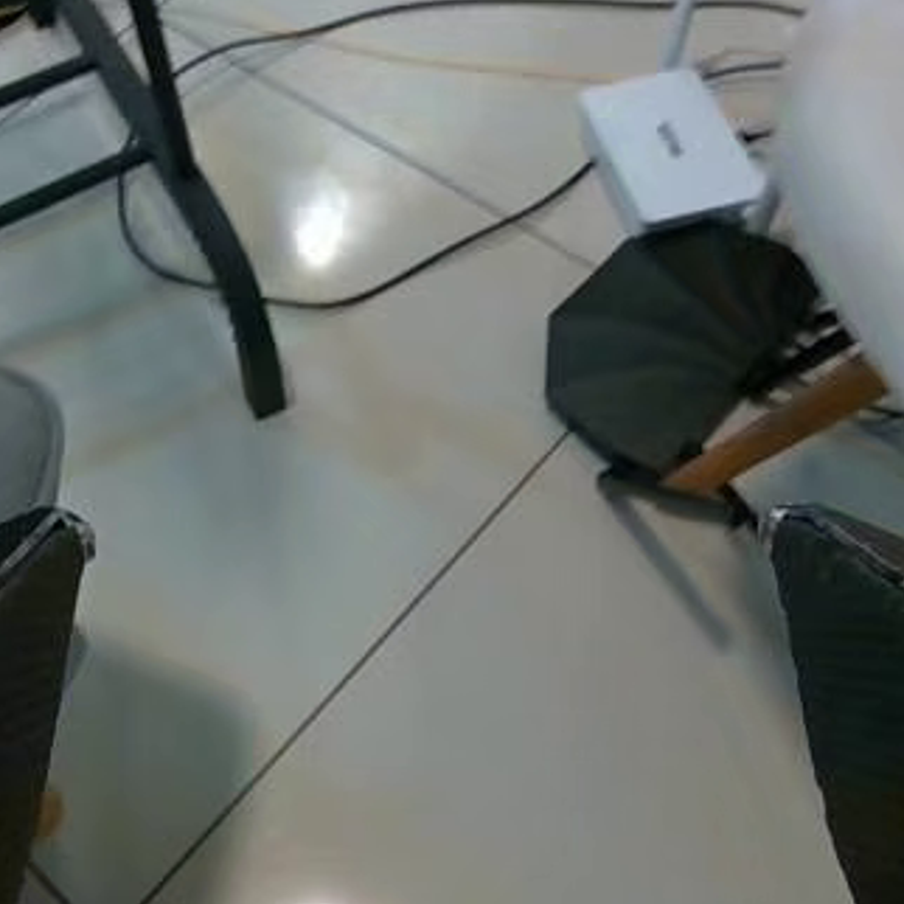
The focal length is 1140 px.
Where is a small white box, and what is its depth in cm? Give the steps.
Location: (669, 153)
Opposite edges: (601, 165), (734, 133)
Size in pixels = √((734 - 601)² + (165 - 133)²) = 137 px
Real size ≈ 10.7 cm
Distance = focal length × real size / size in pixels = 1140 × 10.7 / 137 = 89.0 cm
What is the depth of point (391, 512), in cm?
78.2
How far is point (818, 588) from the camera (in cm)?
10.3
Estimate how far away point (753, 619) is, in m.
0.73
